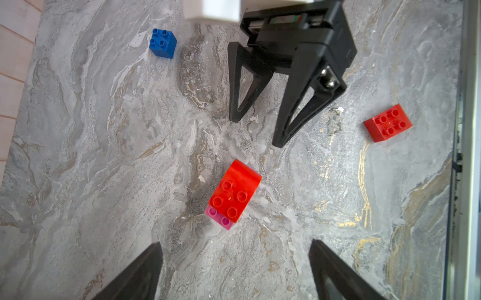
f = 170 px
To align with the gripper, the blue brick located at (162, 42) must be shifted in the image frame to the right.
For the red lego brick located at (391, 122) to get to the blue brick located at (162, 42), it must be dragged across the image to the left.
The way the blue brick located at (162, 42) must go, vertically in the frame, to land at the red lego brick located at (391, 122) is down.
